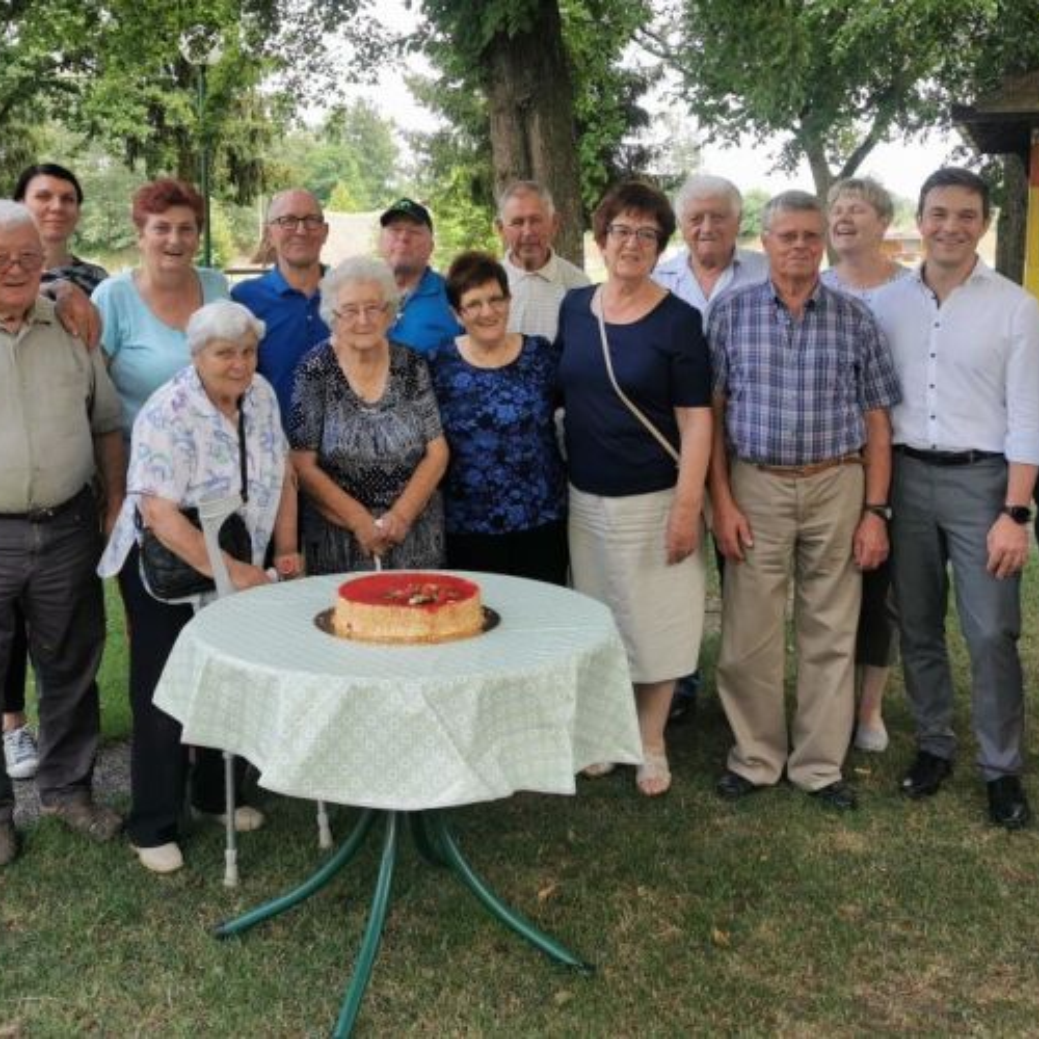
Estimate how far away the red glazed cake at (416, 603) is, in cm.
304.1
